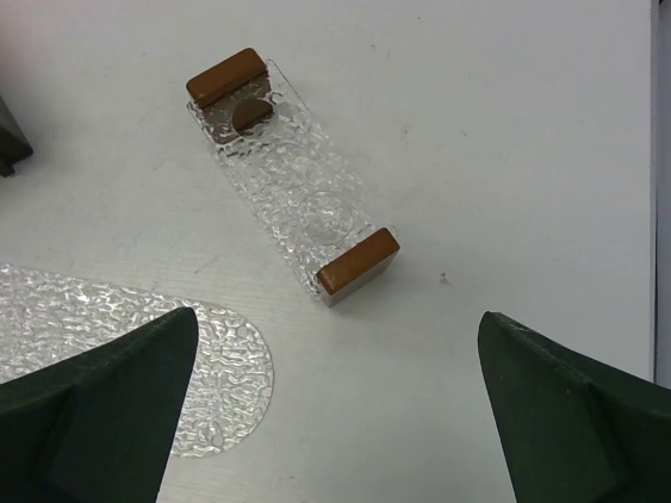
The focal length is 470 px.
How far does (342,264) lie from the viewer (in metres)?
0.316

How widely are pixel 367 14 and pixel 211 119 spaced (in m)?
0.208

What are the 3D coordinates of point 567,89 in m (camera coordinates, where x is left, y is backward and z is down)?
(-0.223, -0.445, -0.155)

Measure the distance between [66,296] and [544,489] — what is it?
385 millimetres

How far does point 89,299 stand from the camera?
380 mm

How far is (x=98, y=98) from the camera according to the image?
424 millimetres

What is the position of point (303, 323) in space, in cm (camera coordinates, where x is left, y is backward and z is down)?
(2.6, -38.2, 5.9)

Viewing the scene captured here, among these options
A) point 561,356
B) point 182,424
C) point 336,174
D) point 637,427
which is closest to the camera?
point 637,427

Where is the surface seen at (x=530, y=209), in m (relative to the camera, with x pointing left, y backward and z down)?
(-0.174, -0.414, -0.038)

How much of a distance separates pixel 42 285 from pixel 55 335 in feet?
0.141

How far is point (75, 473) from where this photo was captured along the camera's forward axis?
82mm

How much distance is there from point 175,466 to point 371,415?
15.4 cm

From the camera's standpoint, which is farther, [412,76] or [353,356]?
[412,76]

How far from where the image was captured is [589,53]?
0.457 metres

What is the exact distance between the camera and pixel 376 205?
0.409 metres

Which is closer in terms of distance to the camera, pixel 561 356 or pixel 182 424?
pixel 561 356

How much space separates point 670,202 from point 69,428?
507mm

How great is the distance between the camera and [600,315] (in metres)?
0.393

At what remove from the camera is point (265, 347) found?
0.376 metres

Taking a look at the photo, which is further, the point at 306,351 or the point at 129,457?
the point at 306,351

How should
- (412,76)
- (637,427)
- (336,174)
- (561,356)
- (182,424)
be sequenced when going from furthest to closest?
(412,76), (336,174), (182,424), (561,356), (637,427)

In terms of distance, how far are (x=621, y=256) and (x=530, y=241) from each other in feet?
0.272

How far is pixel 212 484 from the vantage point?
13.79 inches
